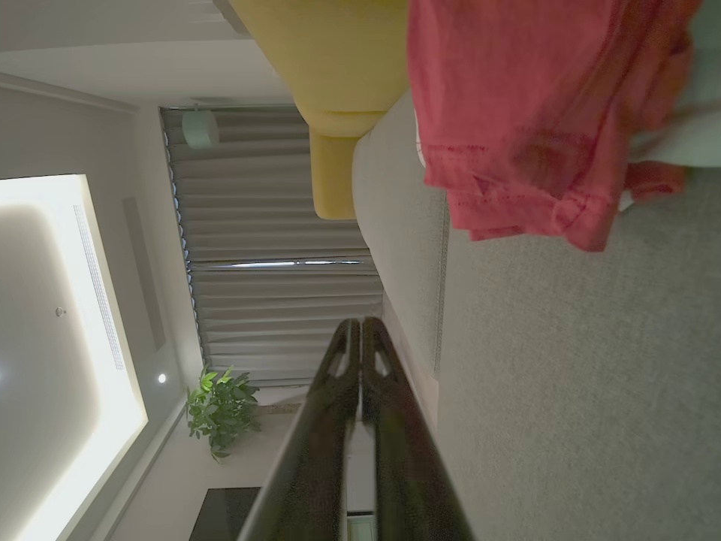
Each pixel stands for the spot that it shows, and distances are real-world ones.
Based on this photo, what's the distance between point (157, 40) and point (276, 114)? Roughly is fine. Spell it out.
one hundred ninety centimetres

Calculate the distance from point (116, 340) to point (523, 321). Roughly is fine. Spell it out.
three hundred fifty-four centimetres

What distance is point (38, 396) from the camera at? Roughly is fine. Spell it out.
two hundred twenty-nine centimetres

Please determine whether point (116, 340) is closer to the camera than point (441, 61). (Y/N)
N

